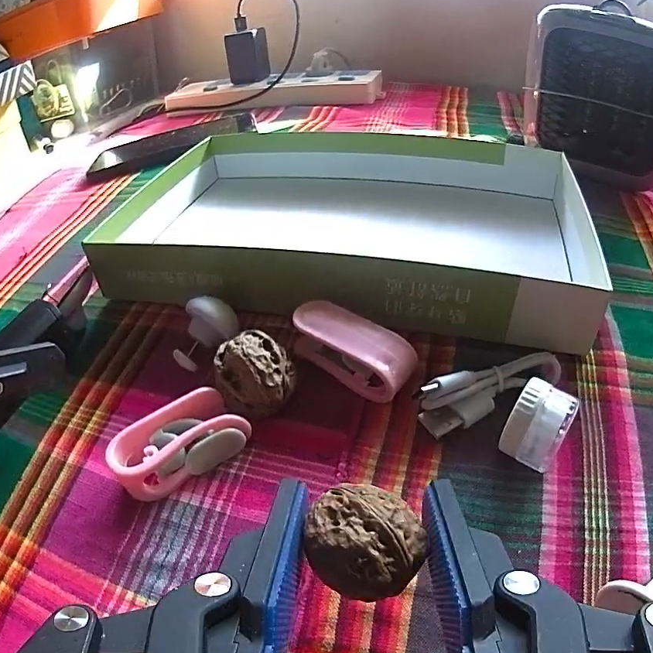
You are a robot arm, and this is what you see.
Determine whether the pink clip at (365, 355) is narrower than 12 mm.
nope

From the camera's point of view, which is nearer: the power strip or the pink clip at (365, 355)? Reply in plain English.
Of the power strip and the pink clip at (365, 355), the camera is closer to the pink clip.

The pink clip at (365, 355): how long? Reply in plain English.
Judging from the image, the pink clip at (365, 355) is about 48 mm long.

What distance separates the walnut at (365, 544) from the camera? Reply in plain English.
From the viewpoint of this photo, the walnut at (365, 544) is 100 mm away.

